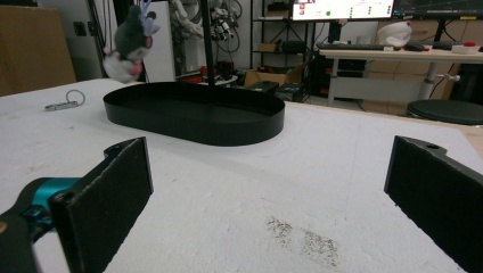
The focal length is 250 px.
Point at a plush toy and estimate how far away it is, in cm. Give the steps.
Pixel: (133, 39)
Endpoints: (115, 33), (150, 47)
Span in pixels = sqrt((150 - 115)^2 + (47 - 33)^2) = 38 px
Physical span: about 5.7 cm
Depth = focal length * physical span / span in pixels = 250 * 5.7 / 38 = 37.5 cm
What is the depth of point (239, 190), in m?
0.217
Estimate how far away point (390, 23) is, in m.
1.521
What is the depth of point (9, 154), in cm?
28.0
